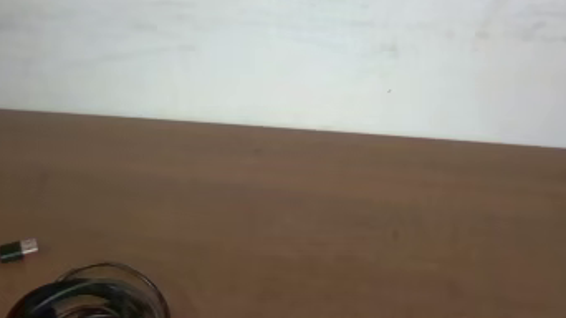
[request] So how far away from us is the point at 134,7 in this picture?
a: 1102 mm b: 654 mm
[reply] b
[request] What is the distance between the camera and the point at 204,15?
a: 635 mm b: 1763 mm c: 1058 mm
[reply] a
[request] Could you work out the distance between the point at 128,302 and the point at 141,219?
a: 381 mm b: 89 mm c: 235 mm d: 145 mm
[reply] d
[request] Do you think the point at 141,219 or the point at 115,144 is closer to the camera?
a: the point at 141,219 b: the point at 115,144
[reply] a
[request] what's the real distance the point at 359,9 to the point at 465,43
a: 12 mm b: 55 mm c: 116 mm d: 26 mm
[reply] c
[request] camera to the point at 128,302 distance pls
a: 339 mm b: 658 mm c: 175 mm d: 90 mm
[reply] a
[request] How far off is the point at 465,43 from whoever took this picture?
a: 571 mm b: 1078 mm
[reply] a
